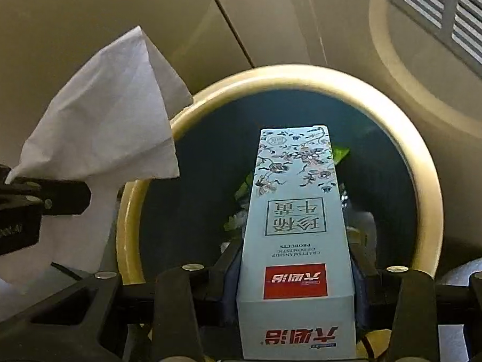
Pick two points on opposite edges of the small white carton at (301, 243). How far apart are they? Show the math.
True size ~ 3.6 cm
Edges: (243, 246), (346, 241)
Size in the image = sqrt((346 - 243)**2 + (246 - 241)**2) = 103 px
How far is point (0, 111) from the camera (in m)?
0.270
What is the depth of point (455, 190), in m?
0.344
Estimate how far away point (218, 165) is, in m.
0.440
